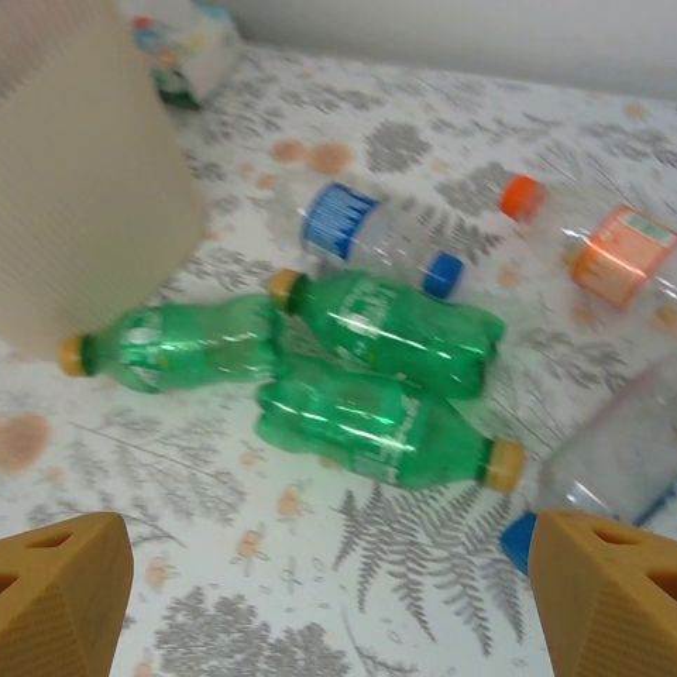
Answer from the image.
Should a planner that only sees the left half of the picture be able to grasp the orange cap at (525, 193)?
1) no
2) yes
1

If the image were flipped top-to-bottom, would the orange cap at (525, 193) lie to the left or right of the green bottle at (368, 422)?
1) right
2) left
1

